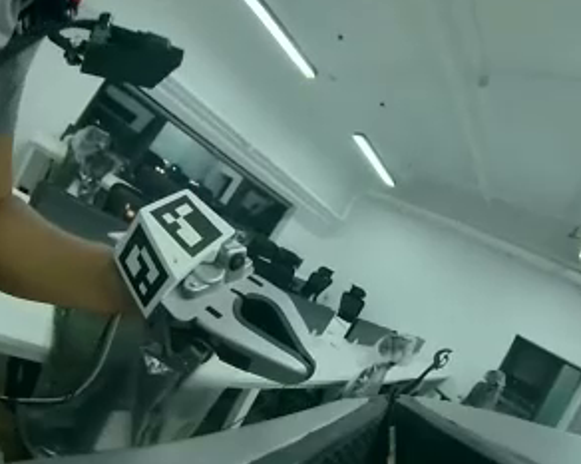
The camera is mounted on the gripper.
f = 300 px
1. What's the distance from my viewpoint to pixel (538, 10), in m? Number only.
1.51
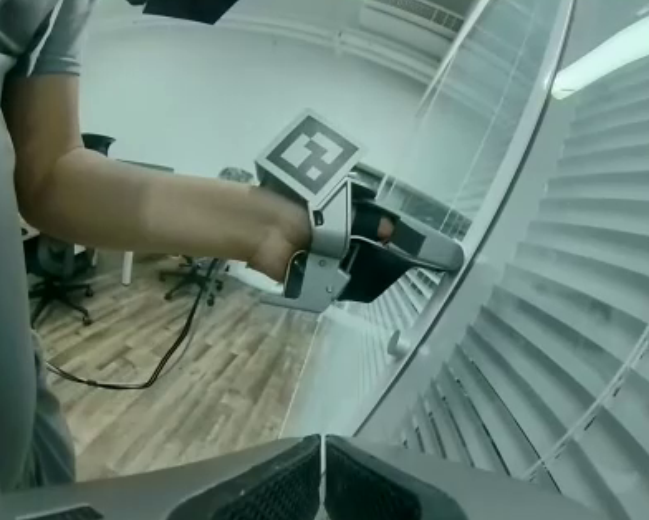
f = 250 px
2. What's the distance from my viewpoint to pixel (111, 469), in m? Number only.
0.64
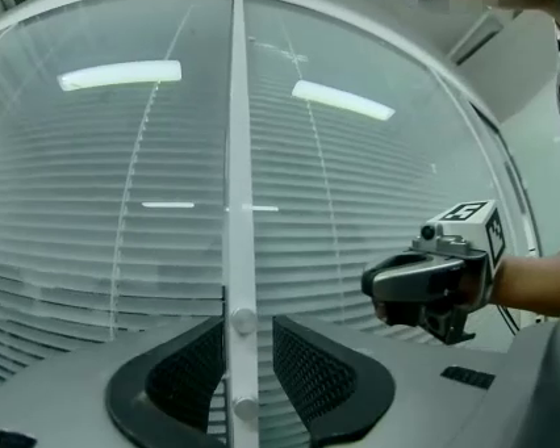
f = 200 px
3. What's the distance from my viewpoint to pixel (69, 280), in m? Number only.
0.17
